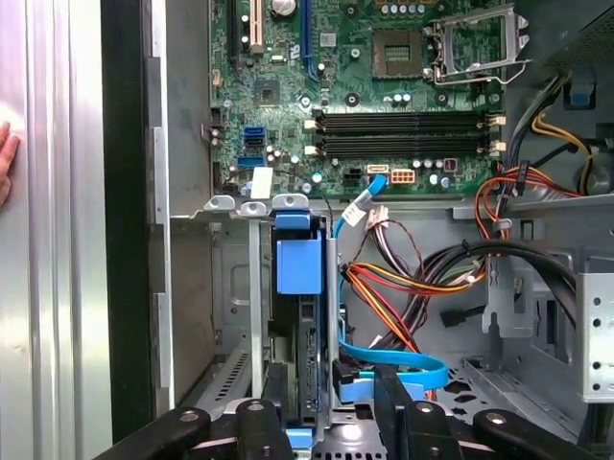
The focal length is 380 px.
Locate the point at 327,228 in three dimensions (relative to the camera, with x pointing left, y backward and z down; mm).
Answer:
(-11, -194, -3)

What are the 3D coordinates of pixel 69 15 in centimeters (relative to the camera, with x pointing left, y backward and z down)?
(21.8, -34.4, -20.1)

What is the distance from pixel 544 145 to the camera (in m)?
0.32

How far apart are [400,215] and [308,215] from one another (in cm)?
16.4

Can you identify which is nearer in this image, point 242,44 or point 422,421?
point 422,421

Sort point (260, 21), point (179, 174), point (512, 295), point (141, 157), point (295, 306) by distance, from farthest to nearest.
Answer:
point (260, 21)
point (512, 295)
point (179, 174)
point (295, 306)
point (141, 157)

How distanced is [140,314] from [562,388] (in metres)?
0.26

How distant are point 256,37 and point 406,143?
14.9cm

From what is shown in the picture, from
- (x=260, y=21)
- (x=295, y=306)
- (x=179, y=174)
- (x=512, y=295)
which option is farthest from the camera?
(x=260, y=21)

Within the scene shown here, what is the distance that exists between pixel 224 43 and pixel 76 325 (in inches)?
11.30

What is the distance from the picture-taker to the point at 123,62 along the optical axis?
166mm

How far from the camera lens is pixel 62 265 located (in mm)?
348

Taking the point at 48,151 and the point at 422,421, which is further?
the point at 48,151

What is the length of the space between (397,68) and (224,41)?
0.484ft

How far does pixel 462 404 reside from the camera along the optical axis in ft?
0.85

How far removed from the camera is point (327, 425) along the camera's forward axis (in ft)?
0.64

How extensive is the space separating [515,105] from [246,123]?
0.758ft

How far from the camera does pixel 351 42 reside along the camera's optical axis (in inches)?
12.45

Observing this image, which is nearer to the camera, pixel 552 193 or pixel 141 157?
pixel 141 157

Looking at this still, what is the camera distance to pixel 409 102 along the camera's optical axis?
1.035ft

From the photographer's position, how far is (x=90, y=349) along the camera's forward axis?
349 millimetres

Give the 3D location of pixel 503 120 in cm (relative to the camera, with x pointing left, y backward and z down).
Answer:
(-15.4, -29.6, -9.0)

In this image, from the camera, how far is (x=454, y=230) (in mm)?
326
